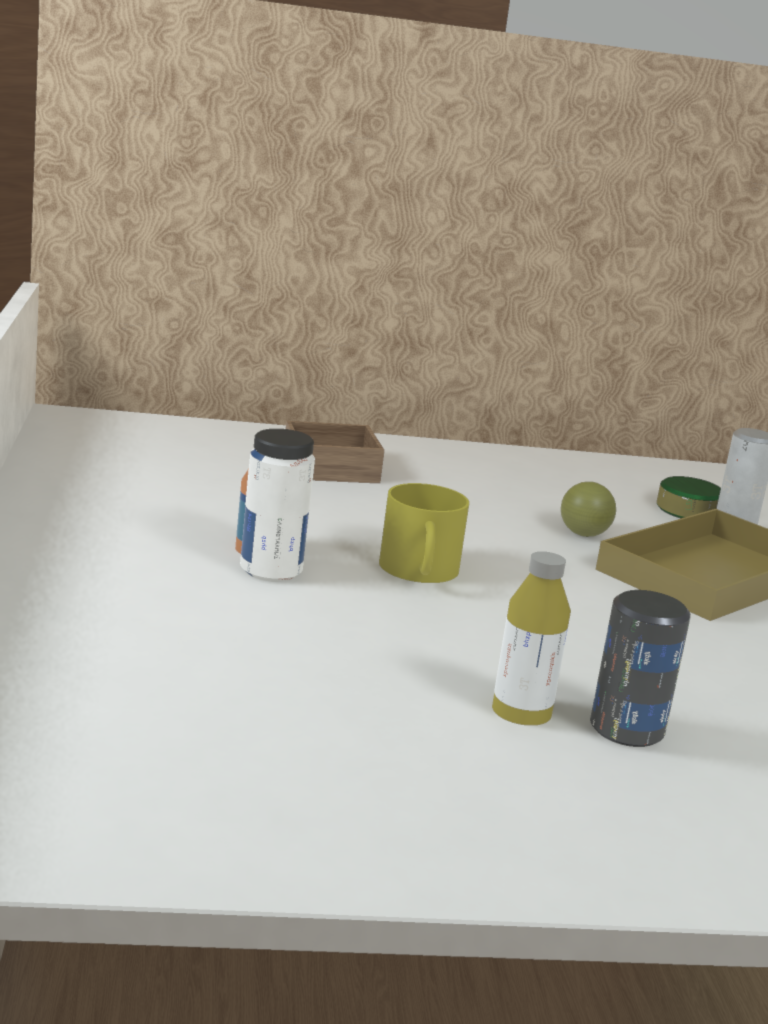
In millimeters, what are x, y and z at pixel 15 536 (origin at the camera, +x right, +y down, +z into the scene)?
(-388, 26, 1445)

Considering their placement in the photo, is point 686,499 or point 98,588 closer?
point 98,588

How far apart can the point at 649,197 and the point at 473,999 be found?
3.981 ft

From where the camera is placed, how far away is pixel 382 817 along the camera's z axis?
3.368 feet

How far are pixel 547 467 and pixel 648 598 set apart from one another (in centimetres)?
74.3

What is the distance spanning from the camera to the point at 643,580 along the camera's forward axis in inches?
59.53

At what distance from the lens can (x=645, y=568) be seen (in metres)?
1.51

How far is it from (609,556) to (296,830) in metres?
0.66

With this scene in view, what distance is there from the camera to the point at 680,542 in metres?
1.67

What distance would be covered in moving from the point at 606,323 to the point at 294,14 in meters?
0.62

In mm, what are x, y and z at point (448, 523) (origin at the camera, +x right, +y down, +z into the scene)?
(68, 12, 1444)

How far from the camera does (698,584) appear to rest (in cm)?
146.1

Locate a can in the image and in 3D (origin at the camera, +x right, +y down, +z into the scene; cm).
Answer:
(745, 475), at (44.2, -4.5, 167.7)

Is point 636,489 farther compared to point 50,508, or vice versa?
point 636,489

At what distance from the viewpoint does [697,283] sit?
78.92 inches

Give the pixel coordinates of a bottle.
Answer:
[533, 644]

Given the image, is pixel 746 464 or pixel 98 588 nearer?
pixel 98 588

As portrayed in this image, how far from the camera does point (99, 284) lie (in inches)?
75.61

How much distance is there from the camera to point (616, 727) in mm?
1171
